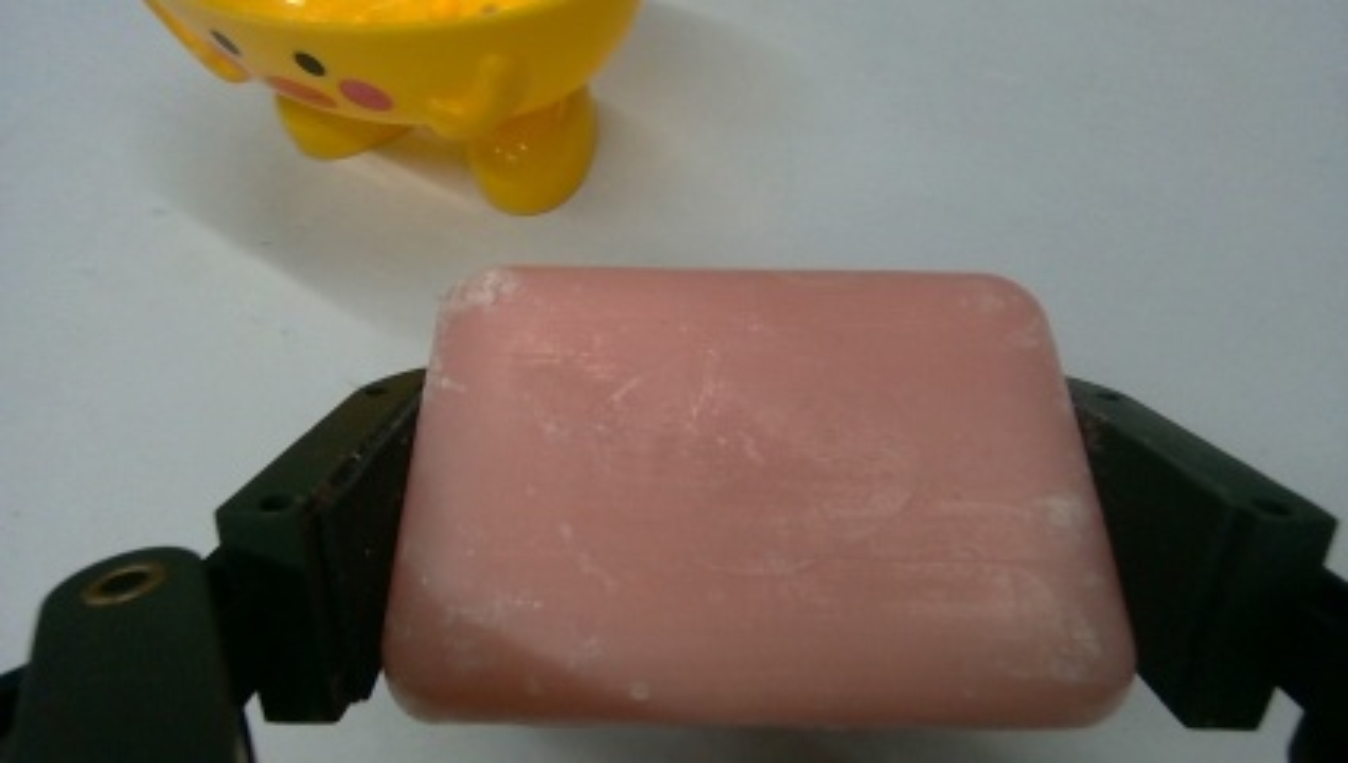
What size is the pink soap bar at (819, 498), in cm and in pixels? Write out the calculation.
Real span ≈ 7.3 cm
Edge pixels: (407, 492), (1094, 503)
Span in pixels = sqrt((1094 - 407)^2 + (503 - 492)^2) = 687 px
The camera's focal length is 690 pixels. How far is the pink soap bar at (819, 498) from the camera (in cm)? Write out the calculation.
Depth = focal length * real span / span in pixels = 690 * 7.3 / 687 = 7.3 cm
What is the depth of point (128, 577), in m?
0.062
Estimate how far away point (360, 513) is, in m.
0.071
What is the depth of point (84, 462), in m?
0.151
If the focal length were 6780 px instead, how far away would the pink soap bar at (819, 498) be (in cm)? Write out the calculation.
Depth = focal length * real span / span in pixels = 6780 * 7.3 / 687 = 72.0 cm
